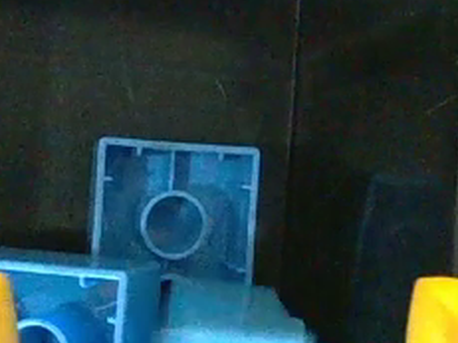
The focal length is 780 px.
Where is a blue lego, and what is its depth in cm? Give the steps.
Location: (175, 203)
Endpoints: (94, 203), (254, 215)
Size in the image = √((254 − 94)² + (215 − 203)²) = 160 px
Real size ≈ 3.1 cm
Depth = focal length × real size / size in the image = 780 × 3.1 / 160 = 15.1 cm
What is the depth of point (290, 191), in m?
0.17
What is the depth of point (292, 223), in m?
0.17
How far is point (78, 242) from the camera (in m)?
0.17
